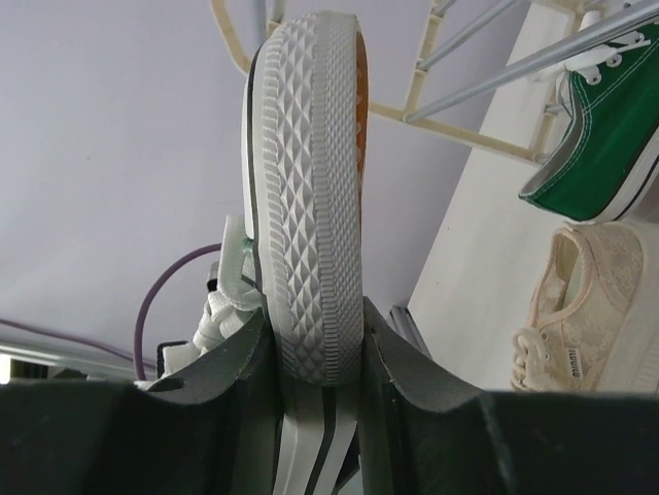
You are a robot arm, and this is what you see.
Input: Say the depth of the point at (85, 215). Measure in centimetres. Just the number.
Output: 76.0
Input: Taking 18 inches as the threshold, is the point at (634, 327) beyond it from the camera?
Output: nope
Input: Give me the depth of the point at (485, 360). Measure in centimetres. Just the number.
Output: 51.6
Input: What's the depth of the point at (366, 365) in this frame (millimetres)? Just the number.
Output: 97
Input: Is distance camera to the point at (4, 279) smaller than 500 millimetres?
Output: nope
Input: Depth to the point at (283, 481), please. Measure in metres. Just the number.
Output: 0.121
